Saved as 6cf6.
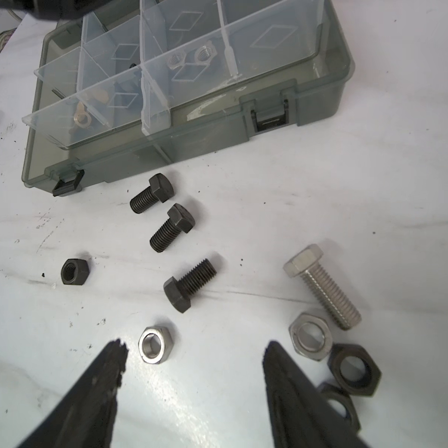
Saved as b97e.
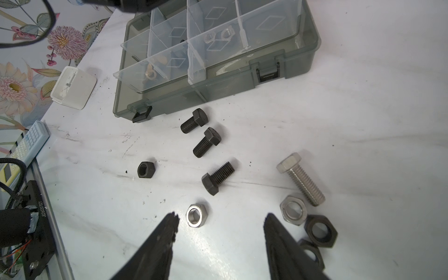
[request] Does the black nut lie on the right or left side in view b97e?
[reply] Right.
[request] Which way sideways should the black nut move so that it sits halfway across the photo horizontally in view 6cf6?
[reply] Left.
